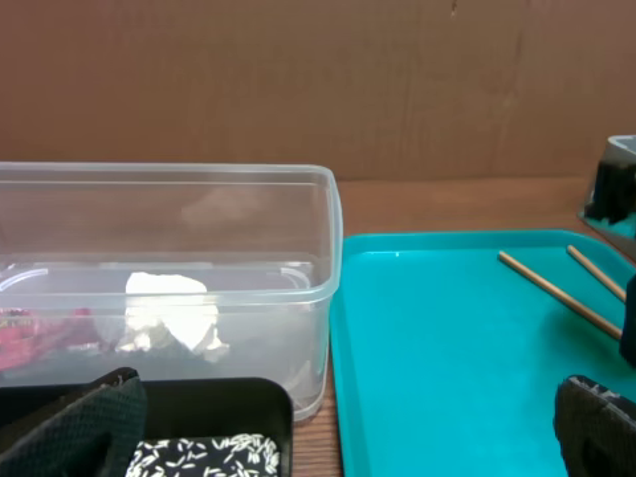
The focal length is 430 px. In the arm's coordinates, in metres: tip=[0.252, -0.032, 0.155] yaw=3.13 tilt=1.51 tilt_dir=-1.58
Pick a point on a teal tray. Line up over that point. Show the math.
Teal tray: pixel (459, 345)
Where the gripper would land: below the image
Gap right in the image ≈ 0.093 m
Gap up in the image ≈ 0.188 m
Image right, in the arm's axes = (cos(yaw), sin(yaw)) = (cos(3.13), sin(3.13)) = (-1.000, 0.012)
Image up, in the arm's axes = (-sin(yaw), cos(yaw)) = (-0.012, -1.000)
Move = gap right × image right + gap up × image up = 0.093 × (-1.000, 0.012) + 0.188 × (-0.012, -1.000) = (-0.095, -0.187) m
Goal = tip + move = (0.252, -0.032) + (-0.095, -0.187) = (0.157, -0.219) m
Length of the move = √((-0.095)² + (-0.187)²) = 0.210 m
Lined up before moving (within 0.02 m)? 0.210 ≥ 0.02, so no
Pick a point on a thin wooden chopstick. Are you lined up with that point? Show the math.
Thin wooden chopstick: pixel (512, 263)
Where the gripper would land: below the image
Gap right in the image ≈ 0.167 m
Gap up in the image ≈ 0.295 m
Image right, in the arm's axes = (cos(yaw), sin(yaw)) = (cos(3.13), sin(3.13)) = (-1.000, 0.012)
Image up, in the arm's axes = (-sin(yaw), cos(yaw)) = (-0.012, -1.000)
Move = gap right × image right + gap up × image up = 0.167 × (-1.000, 0.012) + 0.295 × (-0.012, -1.000) = (-0.171, -0.293) m
Goal = tip + move = (0.252, -0.032) + (-0.171, -0.293) = (0.081, -0.325) m
Length of the move = √((-0.171)² + (-0.293)²) = 0.339 m
Lined up (within 0.02 m)? 0.339 ≥ 0.02, so no
